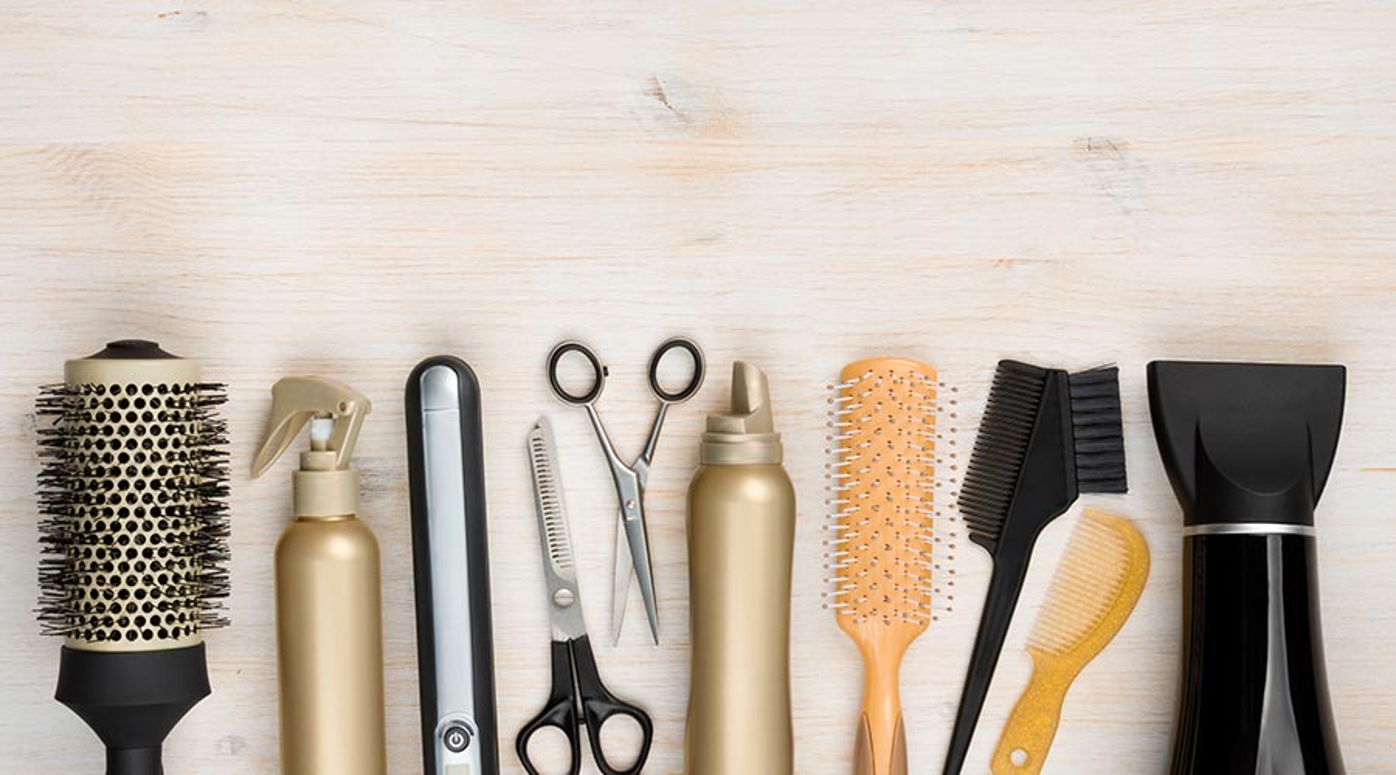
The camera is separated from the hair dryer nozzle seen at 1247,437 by 111.0 cm.
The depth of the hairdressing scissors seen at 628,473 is 113.0 cm.
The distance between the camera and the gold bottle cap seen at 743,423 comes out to 109.1 cm.
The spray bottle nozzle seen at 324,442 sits 109.1 cm from the camera.
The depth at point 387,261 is 113.7 cm.
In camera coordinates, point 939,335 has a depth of 115.0 cm.
